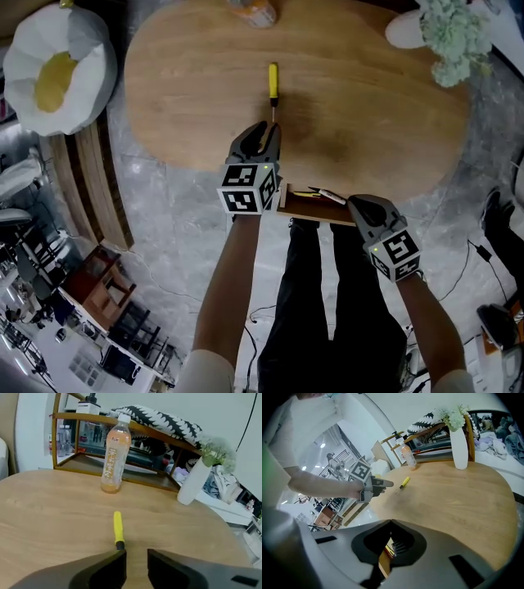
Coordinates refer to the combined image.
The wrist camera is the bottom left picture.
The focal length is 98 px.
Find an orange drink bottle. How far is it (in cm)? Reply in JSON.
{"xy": [114, 461], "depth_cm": 24.1}
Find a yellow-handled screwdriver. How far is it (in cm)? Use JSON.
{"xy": [118, 528], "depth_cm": 19.3}
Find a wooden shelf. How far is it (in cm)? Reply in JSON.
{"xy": [156, 434], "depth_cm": 30.7}
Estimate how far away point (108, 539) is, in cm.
18.1
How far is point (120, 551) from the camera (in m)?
0.097
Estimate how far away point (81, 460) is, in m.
0.496
